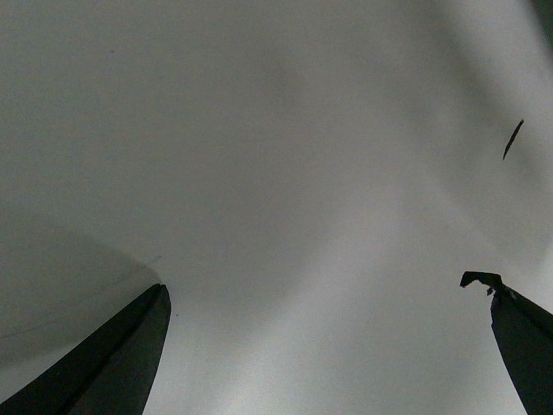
Q: Estimate the distance that separates point <394, 36> and point <21, 69>. Measure in cm.
A: 10.3
Q: depth from camera for point <248, 363>
Measure in cm.
A: 11.7
Q: How much distance separates the camera from point <16, 137>, in cm?
A: 7.7
Q: Estimate depth: point <21, 69>. Measure in cm.
A: 7.5
Q: I need to know: is point <391, 8> nearer the camera than point <39, 291> is? Return a boolean.
A: false
Q: the depth at point <394, 36>, in cm?
A: 12.5
